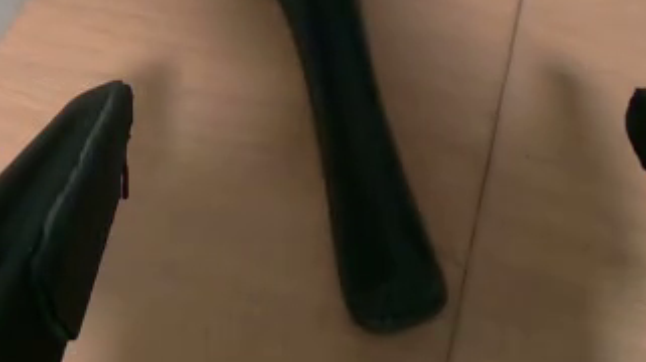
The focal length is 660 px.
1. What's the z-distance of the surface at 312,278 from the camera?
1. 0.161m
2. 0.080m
1
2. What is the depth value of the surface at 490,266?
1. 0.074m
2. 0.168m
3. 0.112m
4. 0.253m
2
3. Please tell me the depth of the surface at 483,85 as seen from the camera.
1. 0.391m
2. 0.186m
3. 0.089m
2
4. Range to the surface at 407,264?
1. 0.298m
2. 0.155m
2
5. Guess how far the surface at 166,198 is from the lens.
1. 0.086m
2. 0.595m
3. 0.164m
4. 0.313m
3
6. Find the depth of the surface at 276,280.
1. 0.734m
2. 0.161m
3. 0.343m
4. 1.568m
2
